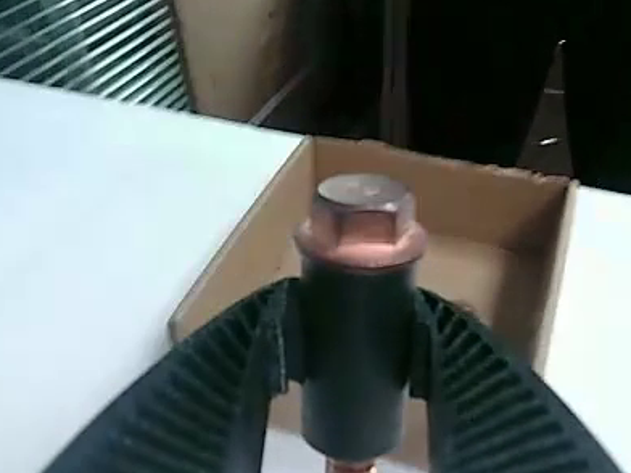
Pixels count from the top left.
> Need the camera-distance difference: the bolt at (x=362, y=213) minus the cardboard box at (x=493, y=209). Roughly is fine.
-281 millimeters
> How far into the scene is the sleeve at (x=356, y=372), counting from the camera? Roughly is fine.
132 millimeters
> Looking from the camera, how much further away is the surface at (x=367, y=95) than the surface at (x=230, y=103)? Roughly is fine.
553 millimeters
